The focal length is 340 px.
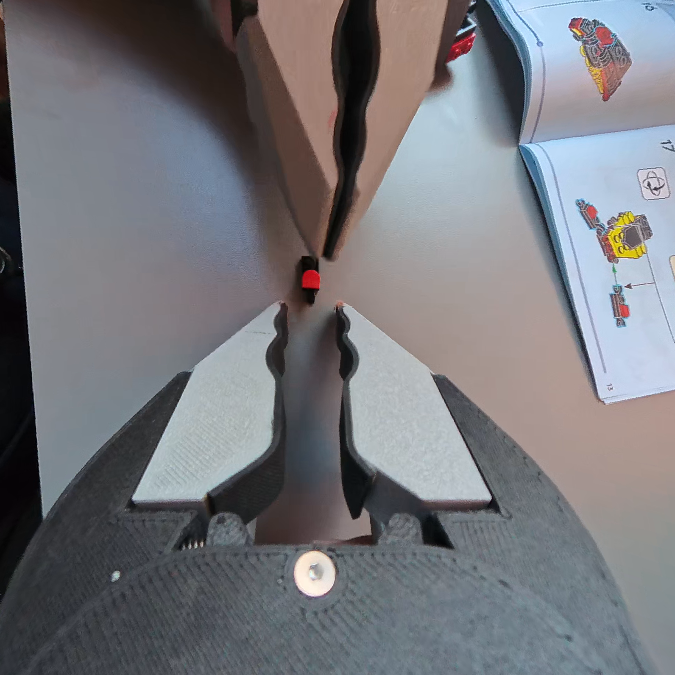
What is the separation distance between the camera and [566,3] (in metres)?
0.185

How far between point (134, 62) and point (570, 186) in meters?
0.228

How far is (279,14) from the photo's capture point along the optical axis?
0.083 metres

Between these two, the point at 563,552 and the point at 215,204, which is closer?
the point at 563,552

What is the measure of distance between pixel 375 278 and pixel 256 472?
11.5 centimetres

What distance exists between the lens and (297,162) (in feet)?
0.327

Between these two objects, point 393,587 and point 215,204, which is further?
point 215,204

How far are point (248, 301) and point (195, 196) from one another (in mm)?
58

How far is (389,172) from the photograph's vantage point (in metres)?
0.174

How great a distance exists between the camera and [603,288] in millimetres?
173

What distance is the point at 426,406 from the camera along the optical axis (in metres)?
0.086

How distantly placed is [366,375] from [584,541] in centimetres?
5.4

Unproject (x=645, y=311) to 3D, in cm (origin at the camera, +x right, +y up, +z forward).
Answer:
(14.5, 1.3, 17.5)

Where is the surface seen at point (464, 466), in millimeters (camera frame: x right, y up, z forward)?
(26, -26, 72)

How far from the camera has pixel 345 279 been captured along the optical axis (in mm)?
161

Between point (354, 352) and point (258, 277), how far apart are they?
7.4 cm

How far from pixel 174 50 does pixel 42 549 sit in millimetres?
223

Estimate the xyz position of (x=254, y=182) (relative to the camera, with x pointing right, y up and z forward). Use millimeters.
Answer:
(-41, 76, 164)

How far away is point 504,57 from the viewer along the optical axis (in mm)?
196

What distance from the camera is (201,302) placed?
0.150 m
